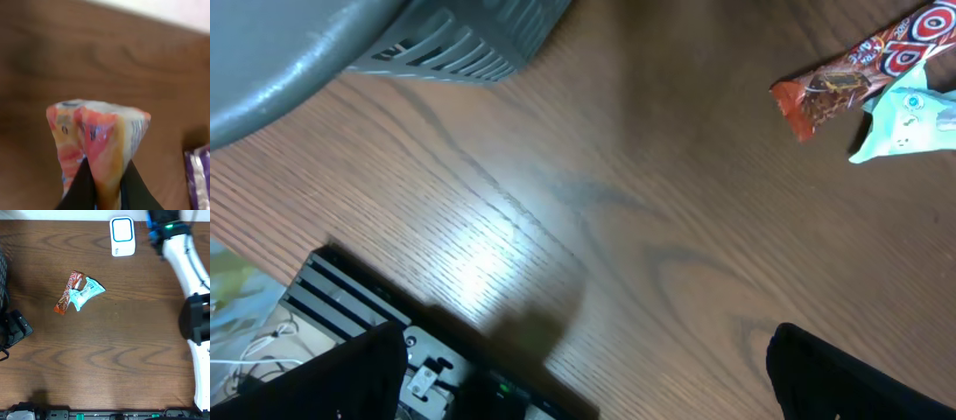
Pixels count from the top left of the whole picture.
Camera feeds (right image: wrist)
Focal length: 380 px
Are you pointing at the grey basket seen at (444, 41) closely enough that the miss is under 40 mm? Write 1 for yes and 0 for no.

0

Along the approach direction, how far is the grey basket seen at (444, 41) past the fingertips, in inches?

Around 3.0 in to go.

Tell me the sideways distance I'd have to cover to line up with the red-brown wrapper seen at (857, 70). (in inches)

I'd say 8.6 in to the right.

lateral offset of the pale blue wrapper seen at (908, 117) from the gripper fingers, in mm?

Maybe 241 mm to the right.

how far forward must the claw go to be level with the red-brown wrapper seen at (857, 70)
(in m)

0.251 m in the pointing direction.

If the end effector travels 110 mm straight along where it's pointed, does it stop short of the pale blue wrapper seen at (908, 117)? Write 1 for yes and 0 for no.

1

